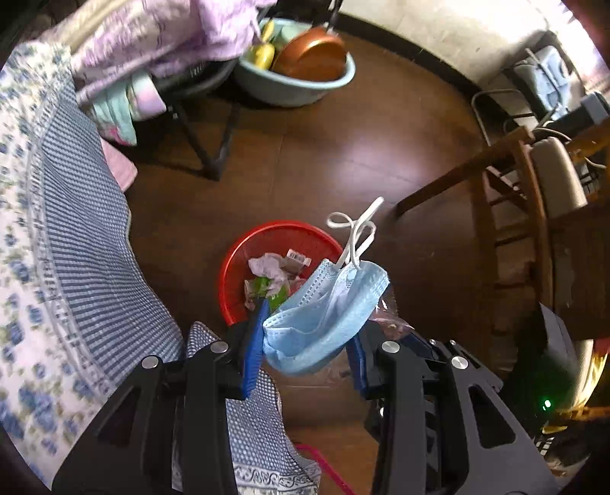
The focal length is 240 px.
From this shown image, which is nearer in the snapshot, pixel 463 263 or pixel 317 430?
pixel 317 430

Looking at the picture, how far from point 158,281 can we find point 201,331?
0.780 feet

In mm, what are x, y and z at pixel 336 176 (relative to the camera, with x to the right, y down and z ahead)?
(83, -181, 608)

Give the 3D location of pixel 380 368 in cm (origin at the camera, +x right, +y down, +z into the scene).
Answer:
(2.4, 4.1, 6.6)

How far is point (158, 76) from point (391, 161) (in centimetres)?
66.7

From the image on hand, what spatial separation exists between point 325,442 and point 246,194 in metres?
0.676

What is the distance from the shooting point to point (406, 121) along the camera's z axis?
0.751m

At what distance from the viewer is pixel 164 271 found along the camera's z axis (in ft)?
1.475

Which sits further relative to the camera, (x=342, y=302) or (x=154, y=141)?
(x=154, y=141)

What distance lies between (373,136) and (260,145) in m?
0.364

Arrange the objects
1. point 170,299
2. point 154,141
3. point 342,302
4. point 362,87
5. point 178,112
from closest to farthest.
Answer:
point 342,302, point 178,112, point 170,299, point 154,141, point 362,87

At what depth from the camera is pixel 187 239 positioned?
477mm

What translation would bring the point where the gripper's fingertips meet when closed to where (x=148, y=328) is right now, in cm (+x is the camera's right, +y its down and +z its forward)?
(-18.5, 6.4, 8.9)

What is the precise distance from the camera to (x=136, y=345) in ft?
0.568

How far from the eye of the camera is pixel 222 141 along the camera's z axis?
541mm

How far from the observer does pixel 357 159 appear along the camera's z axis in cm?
64.1

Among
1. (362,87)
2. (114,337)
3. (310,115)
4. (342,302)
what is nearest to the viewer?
(342,302)

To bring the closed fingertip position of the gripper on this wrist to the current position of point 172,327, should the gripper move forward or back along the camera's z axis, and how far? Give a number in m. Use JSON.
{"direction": "forward", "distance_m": 0.154}

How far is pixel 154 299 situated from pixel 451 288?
79.0cm

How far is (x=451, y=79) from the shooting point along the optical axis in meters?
0.939

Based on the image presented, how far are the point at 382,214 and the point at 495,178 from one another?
0.327m

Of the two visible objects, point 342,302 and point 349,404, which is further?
point 349,404

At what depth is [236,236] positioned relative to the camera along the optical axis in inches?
20.05

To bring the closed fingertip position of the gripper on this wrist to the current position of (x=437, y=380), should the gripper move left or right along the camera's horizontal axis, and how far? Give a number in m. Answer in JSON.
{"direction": "right", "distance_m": 0.043}

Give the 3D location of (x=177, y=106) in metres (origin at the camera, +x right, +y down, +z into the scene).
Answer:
(-0.195, -0.209, 0.272)

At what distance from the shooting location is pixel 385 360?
0.067 m

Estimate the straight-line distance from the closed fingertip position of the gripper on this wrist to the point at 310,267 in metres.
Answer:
0.308
